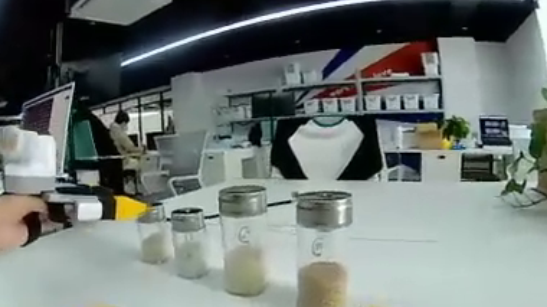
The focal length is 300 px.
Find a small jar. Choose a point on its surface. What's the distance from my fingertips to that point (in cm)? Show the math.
Where the fingertips would meet: at (266, 300), depth ≈ 12.8 cm
Small jar: at (323, 212), depth ≈ 25.8 cm
Ahead = object depth - fingertip depth = 25.8 - 12.8 = 13.0 cm
Right of the fingertips ≈ 6.0 cm
Down from the fingertips ≈ -2.4 cm
Total distance = sqrt(ahead^2 + right^2 + down^2) = sqrt(13.0^2 + 6.0^2 + (-2.4)^2) = 14.5 cm
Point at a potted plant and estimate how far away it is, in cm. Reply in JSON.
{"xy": [457, 130], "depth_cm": 236.6}
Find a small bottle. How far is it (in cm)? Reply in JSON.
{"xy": [189, 227], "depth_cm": 37.6}
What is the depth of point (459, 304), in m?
0.239
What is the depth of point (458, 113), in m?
3.701
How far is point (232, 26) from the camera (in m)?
3.960
